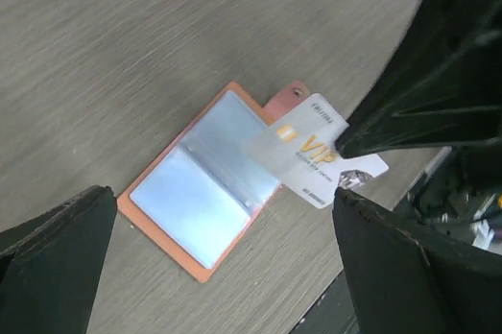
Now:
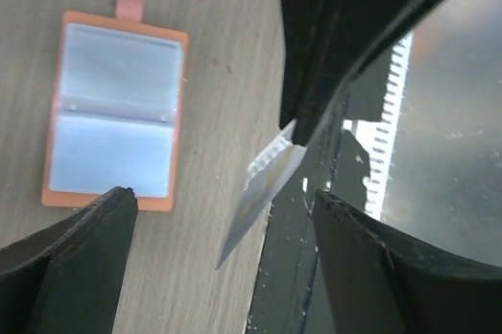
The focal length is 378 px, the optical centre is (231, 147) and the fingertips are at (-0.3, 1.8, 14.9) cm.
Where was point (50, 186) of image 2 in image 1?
[131, 195]
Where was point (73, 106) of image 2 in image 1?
[191, 147]
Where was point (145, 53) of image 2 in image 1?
[268, 146]
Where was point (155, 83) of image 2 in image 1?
[261, 174]
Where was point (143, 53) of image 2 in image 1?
[266, 145]
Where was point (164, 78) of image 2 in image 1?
[269, 174]
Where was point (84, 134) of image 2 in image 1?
[184, 174]
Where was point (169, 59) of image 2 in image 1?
[282, 162]
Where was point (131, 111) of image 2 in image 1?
[230, 182]
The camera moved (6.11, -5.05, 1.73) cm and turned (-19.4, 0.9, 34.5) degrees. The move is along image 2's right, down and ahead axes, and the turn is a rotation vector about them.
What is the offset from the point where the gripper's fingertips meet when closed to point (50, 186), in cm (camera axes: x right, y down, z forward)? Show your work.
Same point in image 1: (131, 195)
Lens distortion: small
With the camera's turn undone = (131, 195) rotated by (19.4, -0.9, -34.5) degrees = (133, 124)
Shift in x = 133 - 50 = 83 px
Pixels from centre = 133 - 231 = -98 px
Depth = (focal length × move right - pixels from centre × move ahead) / shift = (378 × 6.11 - (-98) × 1.73) / 83 = (2309.58 - (-169.54)) / 83 = 2479.12 / 83 = 29.9 cm
Right of the camera = (x - centre x) × depth / focal length = (50 - 231) × 29.9 / 378 = -14.3 cm
Down from the camera = (y - centre y) × depth / focal length = (186 - 147) × 29.9 / 378 = 3.1 cm
Offset = (right, down, depth) - fingertips = (-14.3, 3.1, 29.9) - (-0.3, 1.8, 14.9) = (-14.0, 1.3, 15.0) cm
Between the fingers? no
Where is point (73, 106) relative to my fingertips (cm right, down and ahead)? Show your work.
Same point in image 1: (191, 147)
Lens distortion: small
With the camera's turn undone = (191, 147) rotated by (19.4, -0.9, -34.5) degrees = (152, 48)
Shift in x = 152 - 73 = 79 px
Pixels from centre = 152 - 231 = -79 px
Depth = (focal length × move right - pixels from centre × move ahead) / shift = (378 × 6.11 - (-79) × 1.73) / 79 = (2309.58 - (-136.67)) / 79 = 2446.25 / 79 = 31.0 cm
Right of the camera = (x - centre x) × depth / focal length = (73 - 231) × 31.0 / 378 = -13.0 cm
Down from the camera = (y - centre y) × depth / focal length = (106 - 147) × 31.0 / 378 = -3.4 cm
Offset = (right, down, depth) - fingertips = (-13.0, -3.4, 31.0) - (-0.3, 1.8, 14.9) = (-12.7, -5.2, 16.1) cm
Between the fingers? no
